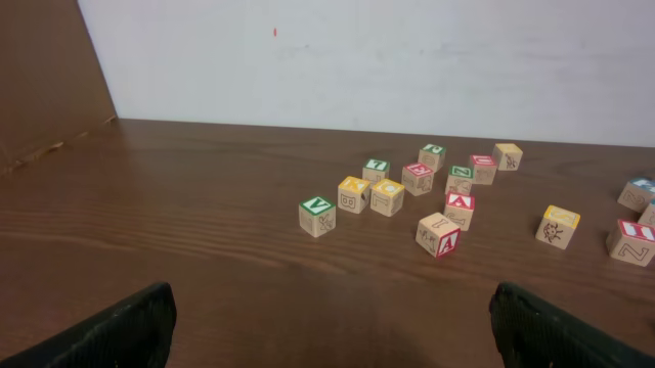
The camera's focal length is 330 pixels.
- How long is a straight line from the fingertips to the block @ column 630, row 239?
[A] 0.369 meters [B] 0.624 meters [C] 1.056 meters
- A
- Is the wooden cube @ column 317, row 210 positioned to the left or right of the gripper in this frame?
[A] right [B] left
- B
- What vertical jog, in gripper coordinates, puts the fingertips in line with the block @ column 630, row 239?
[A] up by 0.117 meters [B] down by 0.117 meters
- B
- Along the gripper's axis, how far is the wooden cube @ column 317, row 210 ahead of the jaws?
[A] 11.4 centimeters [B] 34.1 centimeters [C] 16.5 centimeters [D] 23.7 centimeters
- D
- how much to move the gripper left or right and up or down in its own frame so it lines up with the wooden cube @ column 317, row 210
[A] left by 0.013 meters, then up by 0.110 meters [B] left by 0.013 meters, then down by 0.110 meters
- B
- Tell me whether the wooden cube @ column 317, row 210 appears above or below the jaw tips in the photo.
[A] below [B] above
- B
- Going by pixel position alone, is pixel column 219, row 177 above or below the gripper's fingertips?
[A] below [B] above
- B
